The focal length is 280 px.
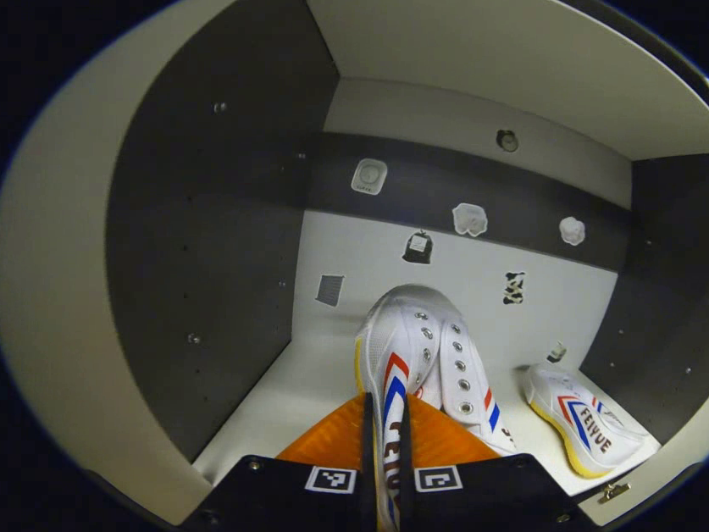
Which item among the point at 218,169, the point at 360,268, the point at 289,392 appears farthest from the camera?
the point at 360,268

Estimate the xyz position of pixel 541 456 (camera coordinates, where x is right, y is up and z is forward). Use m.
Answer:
(0.184, -0.224, 0.157)

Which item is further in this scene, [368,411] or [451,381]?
[451,381]

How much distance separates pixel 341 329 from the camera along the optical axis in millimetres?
368

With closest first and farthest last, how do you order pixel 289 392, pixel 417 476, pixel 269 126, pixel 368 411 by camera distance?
pixel 417 476
pixel 368 411
pixel 269 126
pixel 289 392

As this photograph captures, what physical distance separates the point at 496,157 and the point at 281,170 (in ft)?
0.825

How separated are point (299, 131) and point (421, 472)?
0.304 meters

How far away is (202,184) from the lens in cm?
13.7

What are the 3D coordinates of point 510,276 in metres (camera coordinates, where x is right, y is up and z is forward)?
(0.204, -0.015, 0.313)

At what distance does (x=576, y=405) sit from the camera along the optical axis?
0.598ft

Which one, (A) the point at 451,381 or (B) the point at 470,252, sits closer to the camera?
(A) the point at 451,381

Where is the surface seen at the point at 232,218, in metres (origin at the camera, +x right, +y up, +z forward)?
(-0.090, 0.039, 0.182)

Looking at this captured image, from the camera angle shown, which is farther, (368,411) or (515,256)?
(515,256)

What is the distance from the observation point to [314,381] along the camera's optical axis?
0.304 m

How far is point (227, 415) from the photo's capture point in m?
0.204

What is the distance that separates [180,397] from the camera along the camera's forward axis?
136 mm

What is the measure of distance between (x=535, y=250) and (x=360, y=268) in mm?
236

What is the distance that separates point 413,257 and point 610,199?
332 mm

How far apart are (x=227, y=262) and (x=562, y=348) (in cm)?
48.2

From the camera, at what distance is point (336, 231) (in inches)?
12.99

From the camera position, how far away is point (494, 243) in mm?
306

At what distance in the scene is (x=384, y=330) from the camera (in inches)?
6.92

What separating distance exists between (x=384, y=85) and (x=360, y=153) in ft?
0.377
